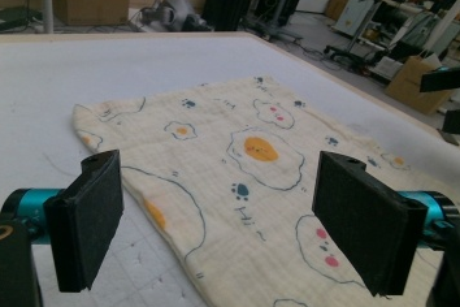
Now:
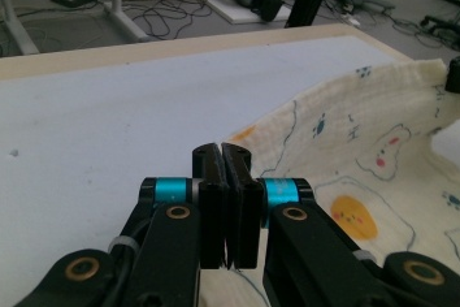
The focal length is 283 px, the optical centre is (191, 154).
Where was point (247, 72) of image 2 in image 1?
[158, 52]
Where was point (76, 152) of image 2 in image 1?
[0, 94]
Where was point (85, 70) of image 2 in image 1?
[9, 43]
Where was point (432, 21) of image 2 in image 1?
[331, 49]
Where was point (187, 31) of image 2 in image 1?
hidden
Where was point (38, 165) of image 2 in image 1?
out of view
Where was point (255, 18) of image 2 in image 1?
hidden
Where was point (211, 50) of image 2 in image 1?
[128, 38]
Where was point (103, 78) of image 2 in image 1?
[27, 49]
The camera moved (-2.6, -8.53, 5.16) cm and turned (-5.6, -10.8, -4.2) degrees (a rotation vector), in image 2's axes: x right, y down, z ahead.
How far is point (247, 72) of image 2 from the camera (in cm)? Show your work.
Match in image 1: (158, 52)
Lens distortion: small
With the camera's turn undone = (158, 52) rotated by (5.6, 10.8, 4.2) degrees = (220, 19)
Parallax in y = 19 − 72 = -53 px
Pixels from centre = 19 − 154 = -135 px
Depth = (focal length × move down − pixels from centre × move ahead) ÷ parallax = (283 × (-8.53) − (-135) × 5.16) ÷ (-53) = (-2413.99 − (-696.6)) ÷ (-53) = -1717.39 ÷ (-53) = 32.4 cm
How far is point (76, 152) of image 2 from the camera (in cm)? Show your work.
Match in image 1: (0, 94)
Lens distortion: small
With the camera's turn undone = (0, 94) rotated by (5.6, 10.8, 4.2) degrees = (71, 61)
Parallax in y = 61 − 152 = -91 px
Pixels from centre = 61 − 154 = -93 px
Depth = (focal length × move down − pixels from centre × move ahead) ÷ parallax = (283 × (-8.53) − (-93) × 5.16) ÷ (-91) = (-2413.99 − (-479.88)) ÷ (-91) = -1934.11 ÷ (-91) = 21.3 cm
